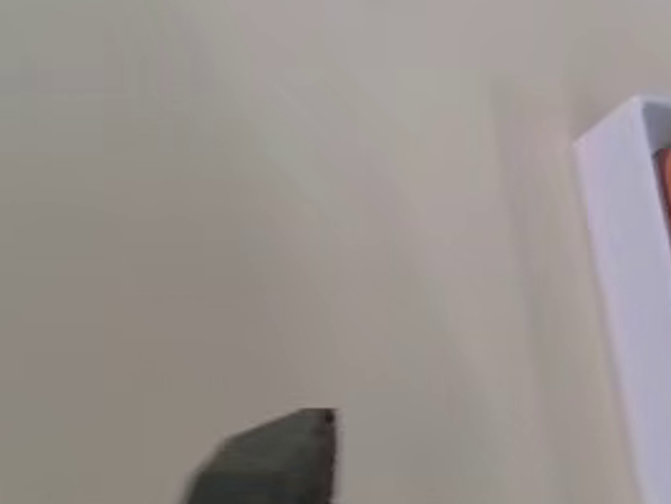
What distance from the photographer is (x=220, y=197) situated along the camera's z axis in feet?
0.60

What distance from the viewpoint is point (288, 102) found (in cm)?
20.3

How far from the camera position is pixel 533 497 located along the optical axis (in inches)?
7.43

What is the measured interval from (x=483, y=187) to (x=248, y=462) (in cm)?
14.7

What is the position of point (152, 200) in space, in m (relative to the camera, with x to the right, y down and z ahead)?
(-0.031, -0.009, 0.177)

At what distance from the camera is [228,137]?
191 mm

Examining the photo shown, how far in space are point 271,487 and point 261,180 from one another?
4.66 inches

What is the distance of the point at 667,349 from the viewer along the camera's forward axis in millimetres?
202

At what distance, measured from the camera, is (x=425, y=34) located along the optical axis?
0.23m

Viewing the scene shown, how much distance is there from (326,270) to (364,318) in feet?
0.04

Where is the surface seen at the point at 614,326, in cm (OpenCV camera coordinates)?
(6.2, 1.7, 21.7)

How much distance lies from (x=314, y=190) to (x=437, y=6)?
2.73 inches

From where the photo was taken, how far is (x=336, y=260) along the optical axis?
190 millimetres

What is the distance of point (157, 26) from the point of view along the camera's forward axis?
0.20 metres

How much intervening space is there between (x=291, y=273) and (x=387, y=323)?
21 mm

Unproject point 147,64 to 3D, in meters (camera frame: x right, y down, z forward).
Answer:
(-0.034, -0.034, 0.190)

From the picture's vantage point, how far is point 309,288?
184 millimetres
